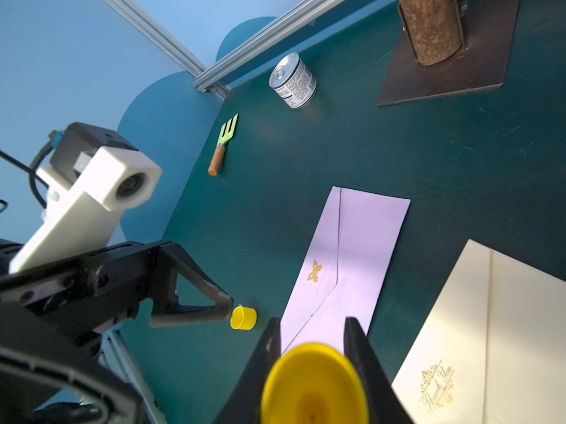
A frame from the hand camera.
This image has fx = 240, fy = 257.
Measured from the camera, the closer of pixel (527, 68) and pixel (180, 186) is pixel (527, 68).
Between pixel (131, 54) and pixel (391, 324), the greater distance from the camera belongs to pixel (131, 54).
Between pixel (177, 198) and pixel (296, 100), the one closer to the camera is pixel (296, 100).
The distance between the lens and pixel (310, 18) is 48.0 cm.
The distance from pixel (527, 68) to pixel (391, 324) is 28.4 cm.
